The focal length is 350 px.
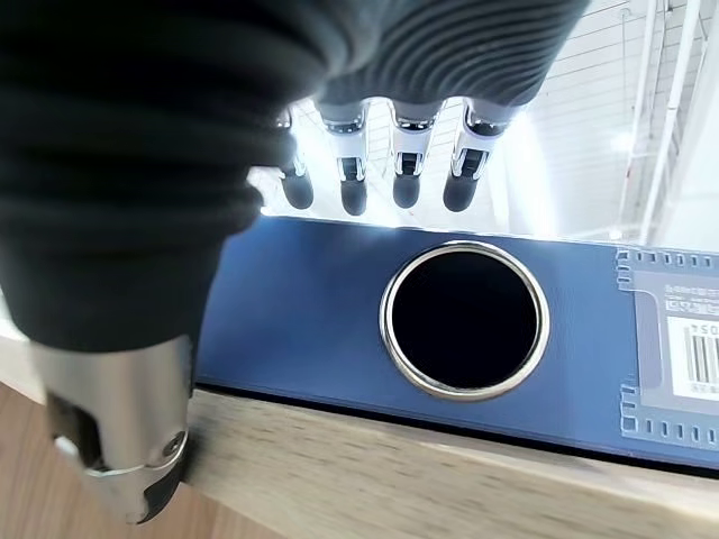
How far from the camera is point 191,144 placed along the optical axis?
0.048 metres

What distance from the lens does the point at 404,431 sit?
3.66 inches

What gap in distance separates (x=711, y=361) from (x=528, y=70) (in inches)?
3.70

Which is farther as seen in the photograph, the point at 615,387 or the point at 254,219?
the point at 615,387

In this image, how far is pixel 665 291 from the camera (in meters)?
0.106

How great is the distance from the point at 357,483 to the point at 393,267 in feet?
0.210

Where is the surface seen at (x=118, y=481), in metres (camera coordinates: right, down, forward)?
(-0.047, 0.041, 0.074)

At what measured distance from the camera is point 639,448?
9.1 cm

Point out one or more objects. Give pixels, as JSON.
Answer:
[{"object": "white label", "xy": [674, 349]}]

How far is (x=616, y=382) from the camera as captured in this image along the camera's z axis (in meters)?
0.099

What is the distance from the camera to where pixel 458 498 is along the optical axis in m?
0.083

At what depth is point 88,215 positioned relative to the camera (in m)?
0.047

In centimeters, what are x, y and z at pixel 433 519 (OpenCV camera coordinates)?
(2.1, 5.4, 8.2)

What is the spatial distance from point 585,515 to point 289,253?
10.6 cm

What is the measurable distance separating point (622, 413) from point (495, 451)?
0.040m

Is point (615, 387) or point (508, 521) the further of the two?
point (615, 387)

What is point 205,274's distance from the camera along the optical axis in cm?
6.3

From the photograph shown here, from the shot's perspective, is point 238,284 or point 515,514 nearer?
point 515,514
